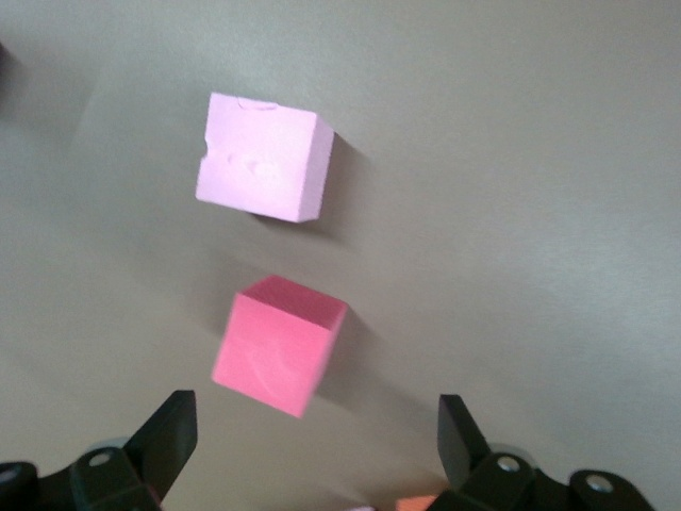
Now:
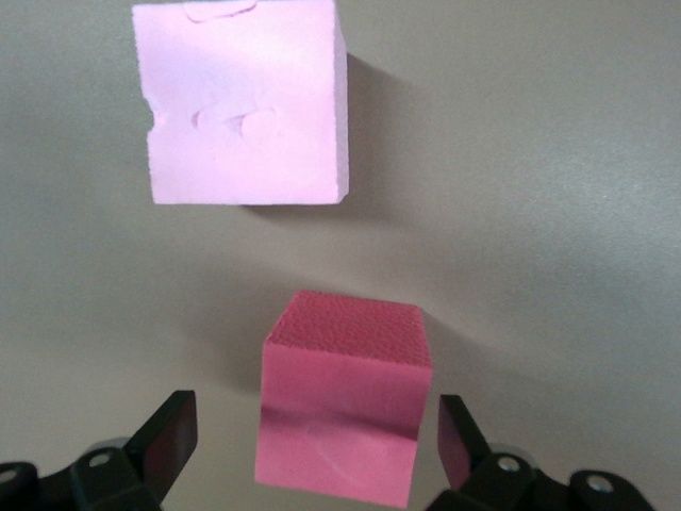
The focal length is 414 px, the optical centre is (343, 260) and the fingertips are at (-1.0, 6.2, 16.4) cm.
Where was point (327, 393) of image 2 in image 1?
[267, 333]
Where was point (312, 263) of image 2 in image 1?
[284, 258]
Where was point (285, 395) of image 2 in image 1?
[241, 329]
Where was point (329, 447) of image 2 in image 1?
[261, 368]
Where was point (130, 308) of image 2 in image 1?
[159, 261]
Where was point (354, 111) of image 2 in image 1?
[333, 170]
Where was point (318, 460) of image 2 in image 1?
[253, 375]
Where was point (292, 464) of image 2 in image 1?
[236, 373]
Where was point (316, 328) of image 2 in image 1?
[272, 294]
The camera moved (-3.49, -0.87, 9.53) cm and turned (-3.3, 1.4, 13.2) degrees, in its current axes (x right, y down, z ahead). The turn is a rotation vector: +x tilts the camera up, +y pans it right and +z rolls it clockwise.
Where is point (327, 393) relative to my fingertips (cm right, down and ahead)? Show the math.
Same point in image 1: (267, 333)
Lens distortion: small
Without the rotation = (267, 333) rotated by (3.3, -1.4, -13.2) degrees = (273, 326)
Shift in y = 326 - 393 = -67 px
Pixels from centre = 326 - 260 = 66 px
Depth = (focal length * move down - pixels from centre * move ahead) / shift = (414 * (-0.87) - 66 * 9.53) / (-67) = (-360.18 - 628.98) / (-67) = -989.16 / (-67) = 14.8 cm
Right of the camera = (x - centre x) * depth / focal length = (327 - 343) * 14.8 / 414 = -0.6 cm
Down from the camera = (y - centre y) * depth / focal length = (393 - 260) * 14.8 / 414 = 4.8 cm
Offset = (right, down, depth) - fingertips = (-0.6, 4.8, 14.8) - (-1.0, 6.2, 16.4) = (0.4, -1.4, -1.6) cm
Between the fingers? maybe
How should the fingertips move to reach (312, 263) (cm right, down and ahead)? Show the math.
Same point in image 1: (284, 258)
Lens distortion: small
Without the rotation = (284, 258) rotated by (3.3, -1.4, -13.2) degrees = (272, 249)
Shift in x = 272 - 312 = -40 px
Pixels from centre = 272 - 343 = -71 px
Depth = (focal length * move right - pixels from centre * move ahead) / shift = (414 * (-3.49) - (-71) * 9.53) / (-40) = (-1444.86 - (-676.63)) / (-40) = -768.23 / (-40) = 19.2 cm
Right of the camera = (x - centre x) * depth / focal length = (312 - 343) * 19.2 / 414 = -1.4 cm
Down from the camera = (y - centre y) * depth / focal length = (263 - 260) * 19.2 / 414 = 0.1 cm
Offset = (right, down, depth) - fingertips = (-1.4, 0.1, 19.2) - (-1.0, 6.2, 16.4) = (-0.4, -6.1, 2.8) cm
Between the fingers? no
